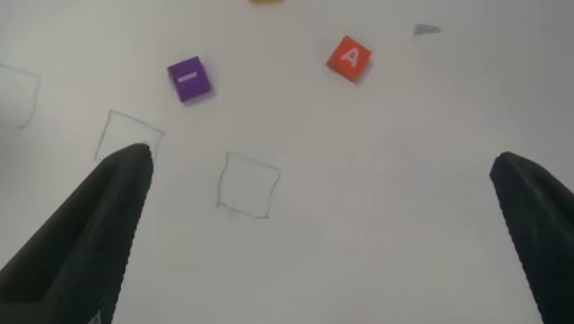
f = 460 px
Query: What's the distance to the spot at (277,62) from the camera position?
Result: 438 millimeters
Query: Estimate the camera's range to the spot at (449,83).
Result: 458 millimeters
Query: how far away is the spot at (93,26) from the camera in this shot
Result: 420 millimeters
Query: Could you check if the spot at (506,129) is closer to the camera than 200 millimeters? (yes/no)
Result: no
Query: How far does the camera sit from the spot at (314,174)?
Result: 426 millimeters
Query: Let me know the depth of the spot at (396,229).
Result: 428 millimeters
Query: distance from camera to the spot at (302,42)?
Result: 444 millimeters
